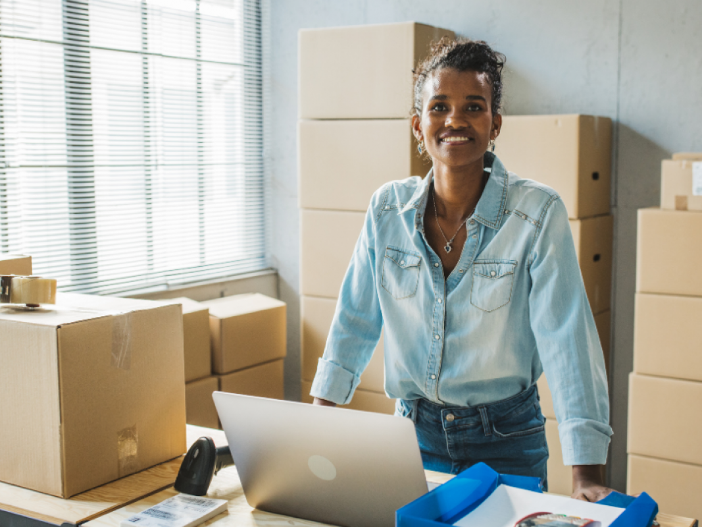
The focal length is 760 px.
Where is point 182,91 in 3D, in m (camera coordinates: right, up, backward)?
(-0.82, 0.83, -3.69)

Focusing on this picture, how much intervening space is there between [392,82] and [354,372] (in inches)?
76.7

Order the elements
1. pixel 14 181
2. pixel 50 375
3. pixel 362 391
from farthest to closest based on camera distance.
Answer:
pixel 362 391, pixel 14 181, pixel 50 375

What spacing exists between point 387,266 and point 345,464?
54 centimetres

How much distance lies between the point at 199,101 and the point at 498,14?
1.50 metres

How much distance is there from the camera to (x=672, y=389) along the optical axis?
278cm

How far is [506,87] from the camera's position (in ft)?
11.4

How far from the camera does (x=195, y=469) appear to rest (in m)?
1.38

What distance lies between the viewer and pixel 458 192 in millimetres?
1574

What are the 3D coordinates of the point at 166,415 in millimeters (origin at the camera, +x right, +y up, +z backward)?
(-372, -305, -1534)

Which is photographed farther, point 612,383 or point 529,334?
point 612,383

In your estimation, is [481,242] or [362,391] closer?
[481,242]

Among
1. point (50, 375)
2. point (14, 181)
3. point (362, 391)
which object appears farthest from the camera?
point (362, 391)

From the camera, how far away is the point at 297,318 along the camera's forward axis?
14.0ft

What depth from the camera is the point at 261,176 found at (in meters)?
4.27

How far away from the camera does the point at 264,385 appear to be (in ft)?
12.1

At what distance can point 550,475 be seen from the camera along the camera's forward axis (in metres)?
3.13

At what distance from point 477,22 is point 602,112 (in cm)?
73

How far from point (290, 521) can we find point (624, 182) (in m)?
2.48

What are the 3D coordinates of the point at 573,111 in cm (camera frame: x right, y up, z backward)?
(98, 67, -335)

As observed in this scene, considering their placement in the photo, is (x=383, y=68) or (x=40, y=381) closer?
(x=40, y=381)

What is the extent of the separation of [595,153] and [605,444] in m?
2.02

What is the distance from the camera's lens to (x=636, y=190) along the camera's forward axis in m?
3.23
